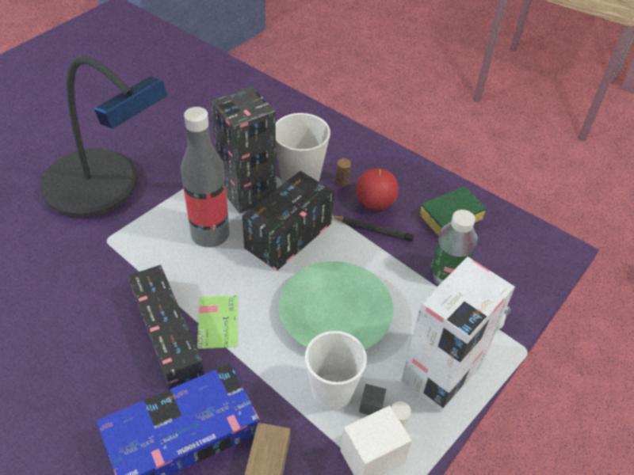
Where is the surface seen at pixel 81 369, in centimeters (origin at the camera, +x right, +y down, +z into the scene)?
(-30.8, 17.2, 89.9)

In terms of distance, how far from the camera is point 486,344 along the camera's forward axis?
863 millimetres

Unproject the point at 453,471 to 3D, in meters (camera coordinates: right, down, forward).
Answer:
(0.307, 0.525, 1.545)

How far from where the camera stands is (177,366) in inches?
34.02

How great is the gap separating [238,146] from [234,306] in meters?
0.230

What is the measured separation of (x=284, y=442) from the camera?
810 millimetres

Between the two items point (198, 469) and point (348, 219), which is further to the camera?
point (348, 219)

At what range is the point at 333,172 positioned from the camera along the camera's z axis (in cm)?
116.3

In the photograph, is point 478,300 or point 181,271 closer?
point 478,300

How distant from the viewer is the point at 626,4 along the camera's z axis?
2.022m

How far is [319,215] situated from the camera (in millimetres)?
1034

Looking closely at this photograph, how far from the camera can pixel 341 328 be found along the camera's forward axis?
37.41 inches

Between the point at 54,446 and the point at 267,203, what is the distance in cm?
42.7

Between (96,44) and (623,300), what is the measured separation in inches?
58.36

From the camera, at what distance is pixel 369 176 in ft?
3.519

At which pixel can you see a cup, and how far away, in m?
(301, 138), 1.129 m

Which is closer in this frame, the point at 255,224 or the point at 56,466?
the point at 56,466

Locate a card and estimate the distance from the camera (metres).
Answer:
(218, 322), 0.953 metres

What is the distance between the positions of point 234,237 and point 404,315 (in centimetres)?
28.7
